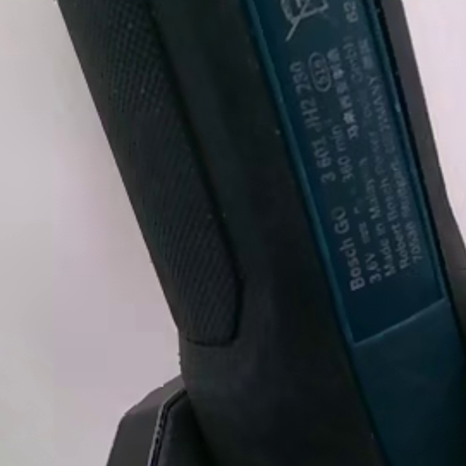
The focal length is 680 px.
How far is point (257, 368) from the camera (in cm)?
6.8
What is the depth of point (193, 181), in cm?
6.2
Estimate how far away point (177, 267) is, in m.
0.067
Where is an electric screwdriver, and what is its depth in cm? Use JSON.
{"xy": [236, 24], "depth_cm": 5.8}
